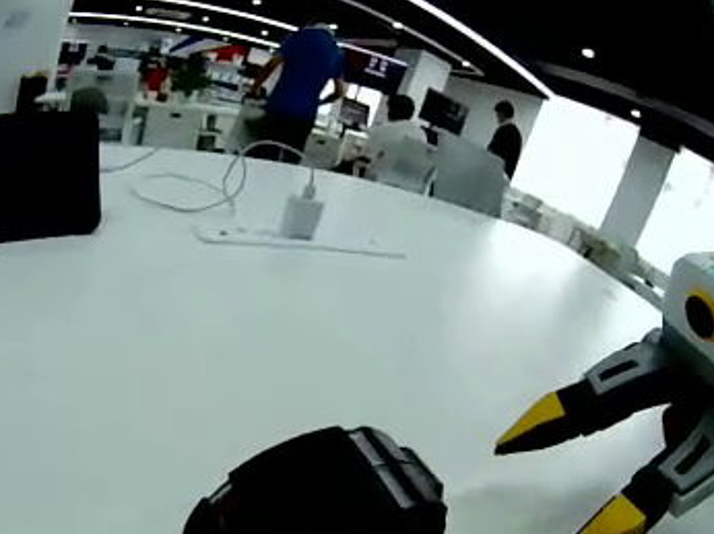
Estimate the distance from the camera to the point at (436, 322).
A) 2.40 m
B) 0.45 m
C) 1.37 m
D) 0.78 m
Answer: B
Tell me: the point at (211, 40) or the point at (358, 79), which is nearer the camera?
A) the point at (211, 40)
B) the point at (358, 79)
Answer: B
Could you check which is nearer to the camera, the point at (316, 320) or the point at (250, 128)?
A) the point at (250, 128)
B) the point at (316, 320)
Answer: B
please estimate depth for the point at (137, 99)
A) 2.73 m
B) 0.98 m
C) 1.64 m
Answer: A
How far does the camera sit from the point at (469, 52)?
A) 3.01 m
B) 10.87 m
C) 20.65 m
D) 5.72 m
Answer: D
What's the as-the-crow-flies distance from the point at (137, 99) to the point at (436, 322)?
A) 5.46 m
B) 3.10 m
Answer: B
